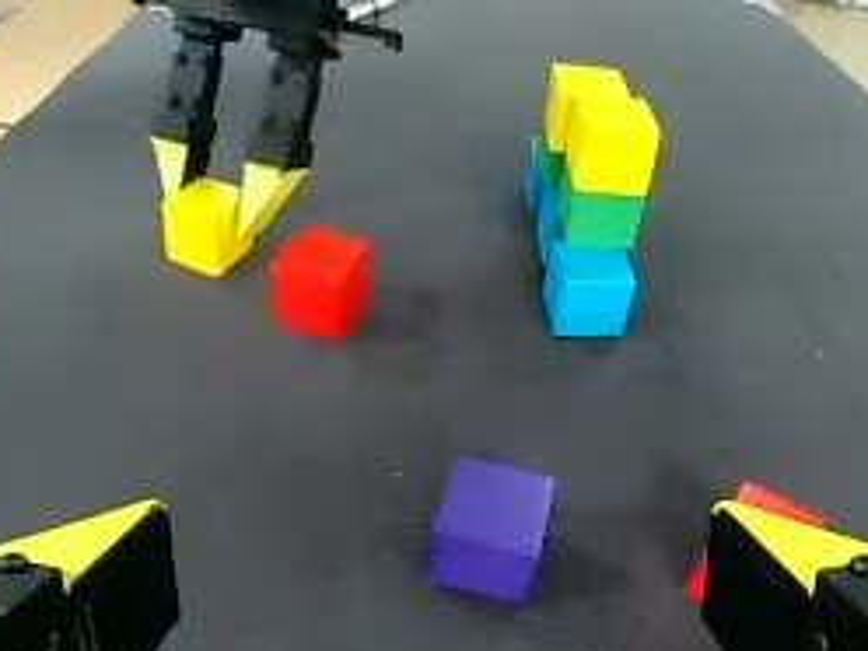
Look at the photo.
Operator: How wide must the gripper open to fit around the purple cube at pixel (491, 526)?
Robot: about 0.030 m
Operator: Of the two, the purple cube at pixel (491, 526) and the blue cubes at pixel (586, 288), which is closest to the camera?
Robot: the purple cube
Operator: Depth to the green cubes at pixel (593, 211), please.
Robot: about 0.291 m
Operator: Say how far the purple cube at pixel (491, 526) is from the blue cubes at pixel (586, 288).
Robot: about 0.124 m
